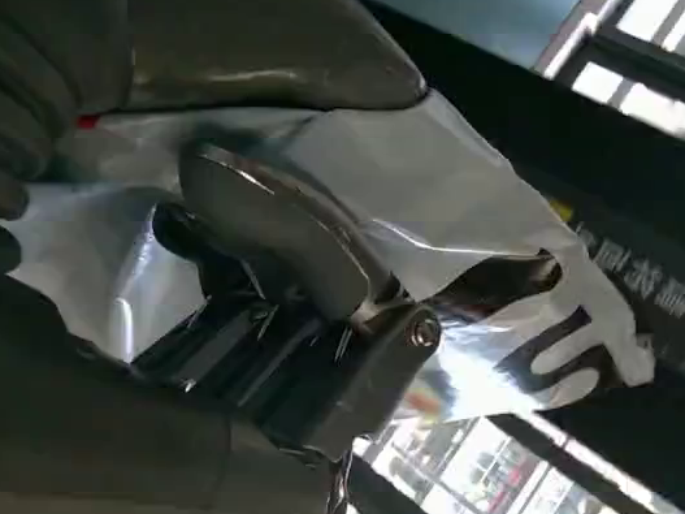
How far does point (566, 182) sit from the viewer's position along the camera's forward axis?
262mm

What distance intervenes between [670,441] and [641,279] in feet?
0.23

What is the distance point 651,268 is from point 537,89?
10.9 cm

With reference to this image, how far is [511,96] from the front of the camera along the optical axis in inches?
11.25

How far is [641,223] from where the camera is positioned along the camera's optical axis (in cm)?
24.2

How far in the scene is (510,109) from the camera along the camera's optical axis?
0.930ft

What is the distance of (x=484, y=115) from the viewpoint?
289 millimetres

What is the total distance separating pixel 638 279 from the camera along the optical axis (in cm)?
23.7

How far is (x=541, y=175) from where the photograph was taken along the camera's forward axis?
0.27 m

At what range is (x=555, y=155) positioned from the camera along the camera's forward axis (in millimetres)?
267

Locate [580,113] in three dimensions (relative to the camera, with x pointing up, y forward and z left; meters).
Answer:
(0.072, 0.268, -0.118)

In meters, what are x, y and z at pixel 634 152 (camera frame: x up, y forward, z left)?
(0.050, 0.252, -0.139)

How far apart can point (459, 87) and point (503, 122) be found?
3.4cm

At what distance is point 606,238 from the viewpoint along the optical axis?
0.25 metres

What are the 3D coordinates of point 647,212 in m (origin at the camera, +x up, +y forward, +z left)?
(0.021, 0.243, -0.140)
